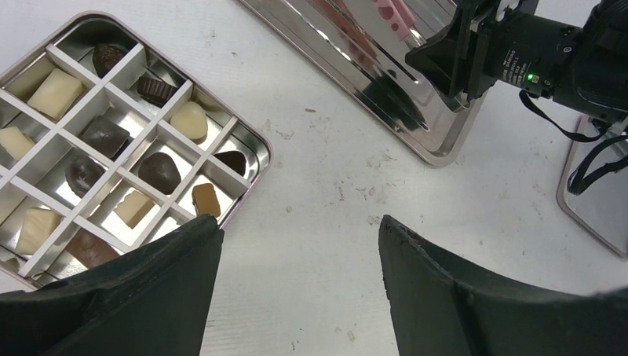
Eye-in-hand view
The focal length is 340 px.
<question>Is the spot at pixel x=564, y=250 nearer the camera than the spot at pixel x=370, y=245, or is it the reverse?</question>
<answer>The spot at pixel x=370, y=245.</answer>
<question>Is the distance from the camera to the spot at pixel x=77, y=148 smaller than the distance from the camera to the spot at pixel x=533, y=23? Write 1 for yes and 0 for no.</question>
<answer>1</answer>
<question>Give me the range from the camera to the spot at pixel x=526, y=22. No need to be exact. Say it as you would aloud.</question>
<answer>Twenty-eight centimetres.</answer>
